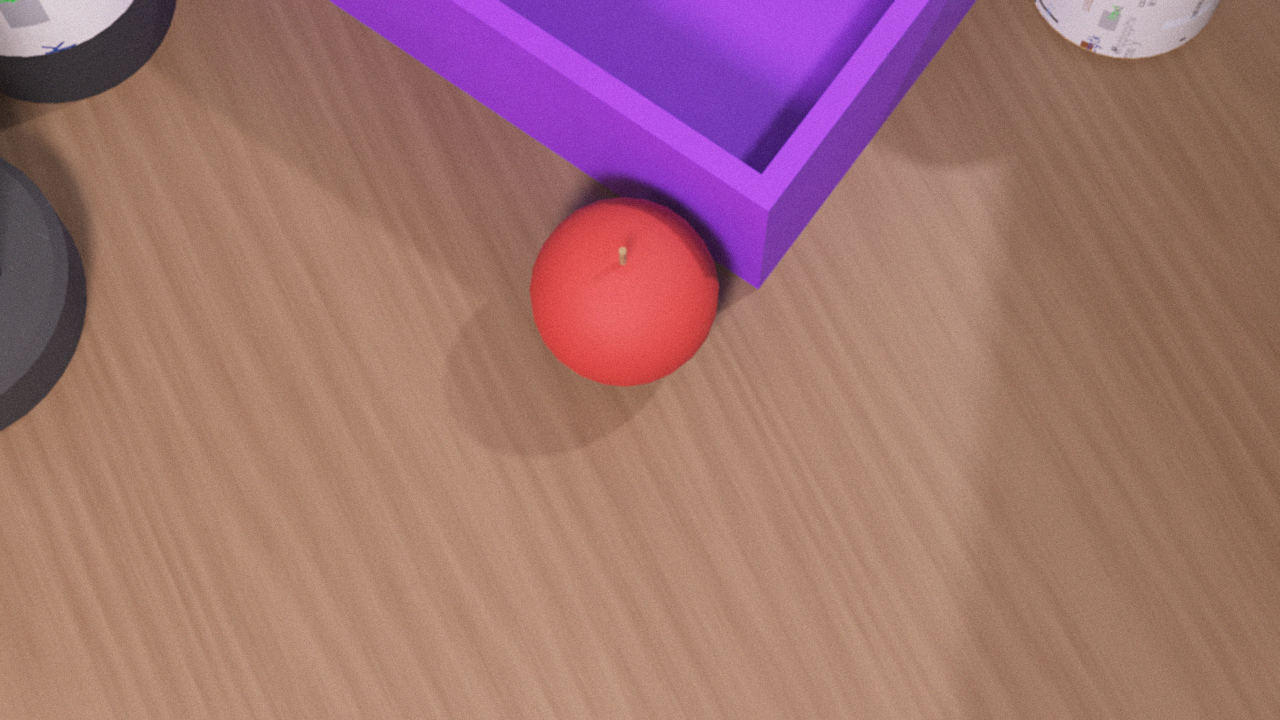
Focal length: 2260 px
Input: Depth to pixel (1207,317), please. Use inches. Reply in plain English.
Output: Pixel (1207,317) has a depth from the camera of 31.5 inches.
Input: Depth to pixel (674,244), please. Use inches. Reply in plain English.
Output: Pixel (674,244) has a depth from the camera of 29.6 inches.
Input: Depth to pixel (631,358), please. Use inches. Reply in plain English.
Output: Pixel (631,358) has a depth from the camera of 29.6 inches.
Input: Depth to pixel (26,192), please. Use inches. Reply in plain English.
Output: Pixel (26,192) has a depth from the camera of 30.7 inches.
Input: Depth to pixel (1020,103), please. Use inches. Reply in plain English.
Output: Pixel (1020,103) has a depth from the camera of 32.6 inches.
